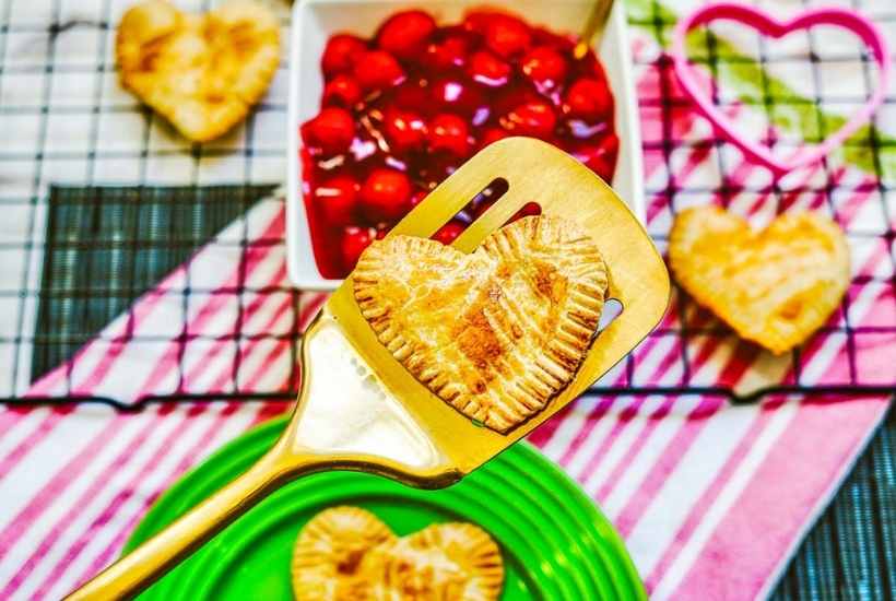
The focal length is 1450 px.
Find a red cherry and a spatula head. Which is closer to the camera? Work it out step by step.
Red cherry: at (405, 34), depth: about 54.2 cm
Spatula head: at (554, 200), depth: about 46.4 cm
Comparison: 46.4 < 54.2
Closer: spatula head
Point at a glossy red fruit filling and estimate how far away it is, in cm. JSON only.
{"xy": [438, 119], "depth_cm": 52.3}
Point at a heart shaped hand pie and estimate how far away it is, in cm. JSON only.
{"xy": [487, 313], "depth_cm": 44.8}
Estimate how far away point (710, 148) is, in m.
0.58
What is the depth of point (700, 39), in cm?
59.2
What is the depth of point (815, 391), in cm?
55.5
